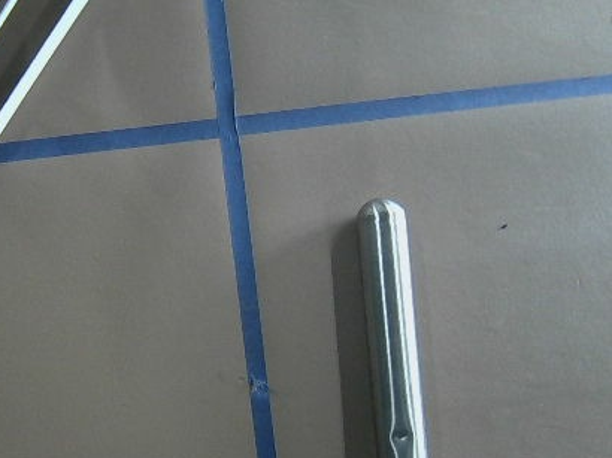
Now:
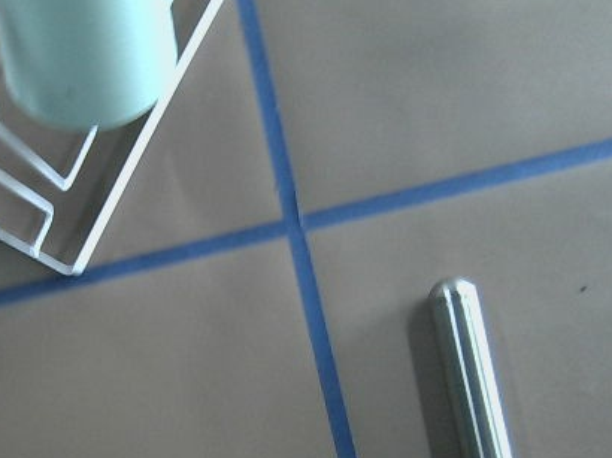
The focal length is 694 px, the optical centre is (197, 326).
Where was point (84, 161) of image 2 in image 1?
[5, 23]
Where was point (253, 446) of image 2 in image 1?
[161, 354]
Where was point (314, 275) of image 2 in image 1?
[243, 180]
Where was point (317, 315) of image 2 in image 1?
[242, 223]
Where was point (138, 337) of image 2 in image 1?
[48, 226]
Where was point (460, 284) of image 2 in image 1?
[389, 205]
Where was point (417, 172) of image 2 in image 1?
[359, 86]
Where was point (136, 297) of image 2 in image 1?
[51, 182]
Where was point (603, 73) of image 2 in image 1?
[547, 14]
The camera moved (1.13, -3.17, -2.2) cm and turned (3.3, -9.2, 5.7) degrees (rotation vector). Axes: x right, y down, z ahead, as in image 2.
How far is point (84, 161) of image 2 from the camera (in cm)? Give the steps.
In image 1: (5, 23)
Lens distortion: small
With the camera's turn undone = (5, 23) rotated by (-3.3, 9.2, -5.7) degrees = (98, 92)
Parallax in y = 92 - 161 = -69 px
Pixels from centre = 92 - 326 = -234 px
Depth = (focal length * move down - pixels from centre * move ahead) / parallax = (694 * (-3.17) - (-234) * (-2.2)) / (-69) = (-2199.98 - 514.8) / (-69) = -2714.78 / (-69) = 39.3 cm
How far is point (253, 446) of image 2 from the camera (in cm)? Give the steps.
In image 1: (161, 354)
Lens distortion: small
With the camera's turn undone = (161, 354) rotated by (-3.3, 9.2, -5.7) degrees = (278, 392)
Parallax in y = 392 - 446 = -54 px
Pixels from centre = 392 - 326 = 66 px
Depth = (focal length * move down - pixels from centre * move ahead) / parallax = (694 * (-3.17) - 66 * (-2.2)) / (-54) = (-2199.98 - (-145.2)) / (-54) = -2054.78 / (-54) = 38.1 cm
